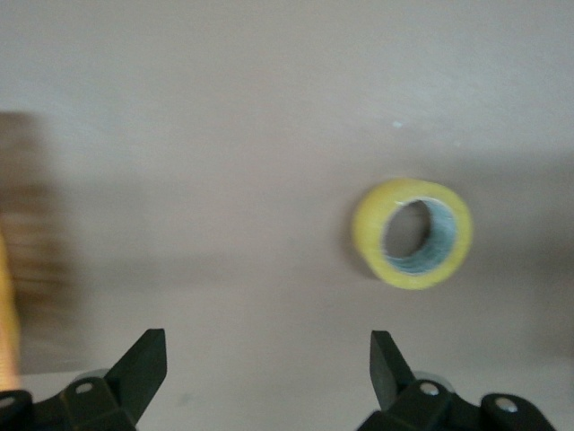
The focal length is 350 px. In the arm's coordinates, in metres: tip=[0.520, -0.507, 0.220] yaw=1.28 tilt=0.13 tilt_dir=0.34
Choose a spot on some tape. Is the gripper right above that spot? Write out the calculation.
Tape: pixel (441, 255)
Going straight down, the gripper lands at: (265, 238)
Error right in the image ≈ 0.186 m
Error up in the image ≈ -0.018 m
Image right, in the arm's axes = (cos(yaw), sin(yaw)) = (cos(1.28), sin(1.28)) = (0.287, 0.958)
Image up, in the arm's axes = (-sin(yaw), cos(yaw)) = (-0.958, 0.287)
Move = error right × image right + error up × image up = 0.186 × (0.287, 0.958) + (-0.018) × (-0.958, 0.287) = (0.071, 0.173) m
Target = tip + move = (0.520, -0.507) + (0.071, 0.173) = (0.591, -0.334) m
Distance to move = √(0.071² + 0.173²) = 0.187 m
Lined up (within 0.02 m)? 0.187 ≥ 0.02, so no
